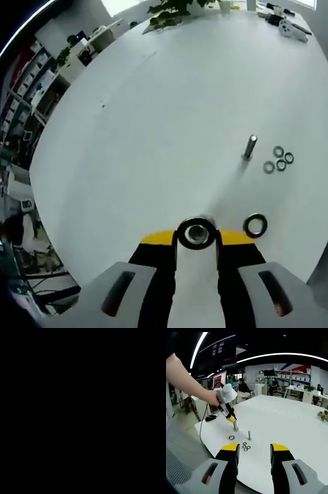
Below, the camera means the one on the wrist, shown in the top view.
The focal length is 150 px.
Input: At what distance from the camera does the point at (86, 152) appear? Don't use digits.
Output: Thirty-four centimetres.
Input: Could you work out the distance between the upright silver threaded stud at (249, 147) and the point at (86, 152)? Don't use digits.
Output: Thirty-six centimetres.
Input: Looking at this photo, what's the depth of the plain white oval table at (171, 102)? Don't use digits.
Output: Twenty-seven centimetres.
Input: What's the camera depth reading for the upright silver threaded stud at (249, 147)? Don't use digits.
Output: Fifteen centimetres.
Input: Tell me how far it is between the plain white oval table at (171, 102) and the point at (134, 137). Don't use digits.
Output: Ten centimetres.
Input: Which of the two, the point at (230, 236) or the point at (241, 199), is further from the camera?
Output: The point at (241, 199).
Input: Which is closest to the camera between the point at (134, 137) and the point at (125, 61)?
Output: The point at (134, 137).
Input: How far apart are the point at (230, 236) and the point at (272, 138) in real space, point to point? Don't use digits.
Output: Nineteen centimetres.
